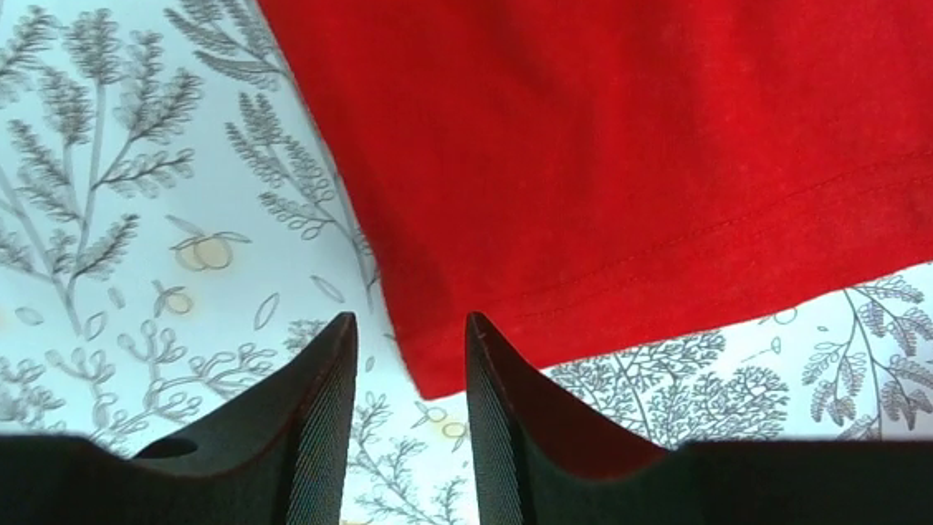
Q: What's the approach-axis offset to the floral table cover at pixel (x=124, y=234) from the fingertips? Tell me briefly.
A: Something like 0.020 m.
Q: am I lined up on the floral table cover to within 0.044 m
Yes or no?
A: no
Q: what's the side-to-side gap from the fingers to the red cloth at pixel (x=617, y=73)
Tell me briefly.
A: Approximately 0.043 m to the right.
Q: Is the gripper going to be short of the red cloth even after moving 0.01 m in the direction it points? Yes or no?
A: yes
